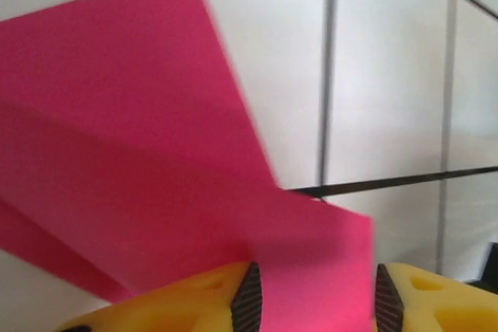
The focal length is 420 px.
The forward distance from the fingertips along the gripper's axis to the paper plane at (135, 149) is 15 millimeters.
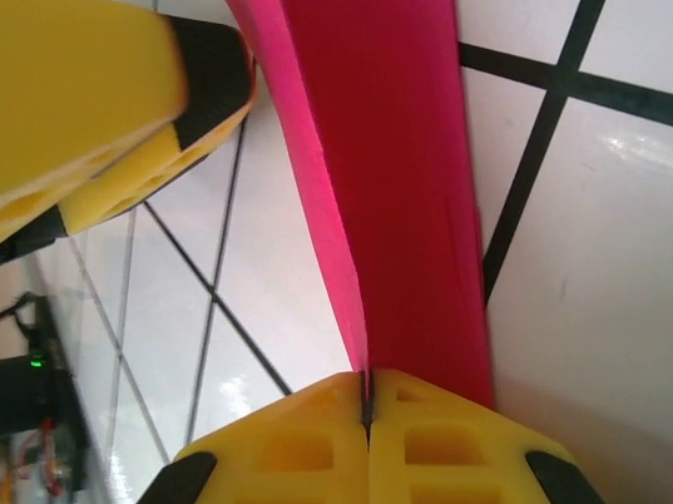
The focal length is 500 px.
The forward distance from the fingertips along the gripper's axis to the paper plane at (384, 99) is 26 millimeters.
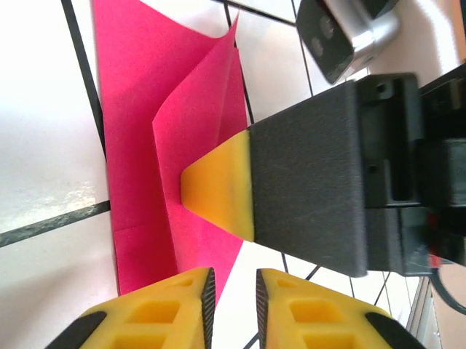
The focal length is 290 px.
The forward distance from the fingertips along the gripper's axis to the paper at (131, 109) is 54 millimeters.
